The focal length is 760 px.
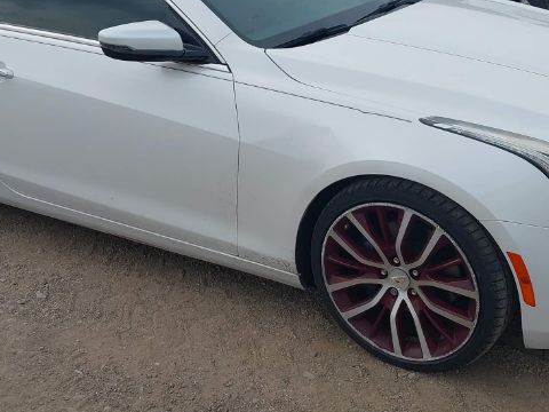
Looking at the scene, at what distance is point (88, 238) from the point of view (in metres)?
4.00

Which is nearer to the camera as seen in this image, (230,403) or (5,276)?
(230,403)

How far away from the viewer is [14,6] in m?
3.52

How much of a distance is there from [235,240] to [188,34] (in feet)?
2.75

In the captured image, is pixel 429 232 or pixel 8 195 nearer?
pixel 429 232

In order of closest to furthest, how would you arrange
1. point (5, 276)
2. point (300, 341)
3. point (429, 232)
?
point (429, 232) → point (300, 341) → point (5, 276)

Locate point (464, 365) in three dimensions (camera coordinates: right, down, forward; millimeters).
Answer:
(673, 561, 2753)

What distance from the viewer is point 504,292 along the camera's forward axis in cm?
252

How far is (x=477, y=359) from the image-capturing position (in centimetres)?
288

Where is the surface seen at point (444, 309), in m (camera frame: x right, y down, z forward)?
(0.59, 0.36, 2.69)

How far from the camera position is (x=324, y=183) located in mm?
2703

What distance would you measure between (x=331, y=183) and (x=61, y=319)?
1.43 meters

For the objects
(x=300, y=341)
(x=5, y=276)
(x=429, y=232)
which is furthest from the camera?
(x=5, y=276)

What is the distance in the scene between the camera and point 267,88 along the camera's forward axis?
2802 millimetres

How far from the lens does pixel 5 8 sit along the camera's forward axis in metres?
3.55

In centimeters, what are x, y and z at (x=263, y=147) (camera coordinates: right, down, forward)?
(-4, -22, 279)

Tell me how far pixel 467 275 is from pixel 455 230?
0.62ft

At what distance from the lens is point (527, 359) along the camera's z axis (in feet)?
9.55

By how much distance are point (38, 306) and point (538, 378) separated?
213 centimetres

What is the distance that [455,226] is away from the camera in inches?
97.9

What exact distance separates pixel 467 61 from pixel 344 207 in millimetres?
749

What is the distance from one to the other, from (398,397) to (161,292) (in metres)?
1.23
